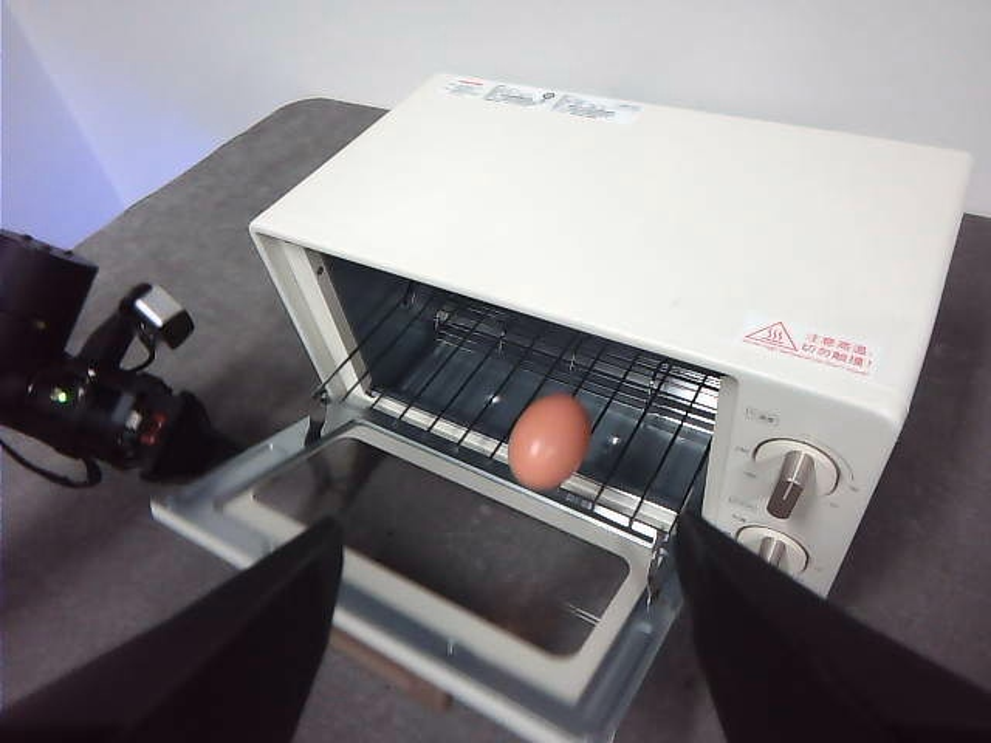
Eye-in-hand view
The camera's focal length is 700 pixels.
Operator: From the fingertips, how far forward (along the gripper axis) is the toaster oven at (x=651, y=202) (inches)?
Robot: 11.4 inches
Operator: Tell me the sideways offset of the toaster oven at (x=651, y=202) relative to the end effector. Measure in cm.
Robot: 7.9 centimeters right
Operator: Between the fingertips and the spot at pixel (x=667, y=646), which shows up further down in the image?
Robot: the spot at pixel (x=667, y=646)
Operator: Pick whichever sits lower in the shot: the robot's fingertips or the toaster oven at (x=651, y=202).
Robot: the robot's fingertips
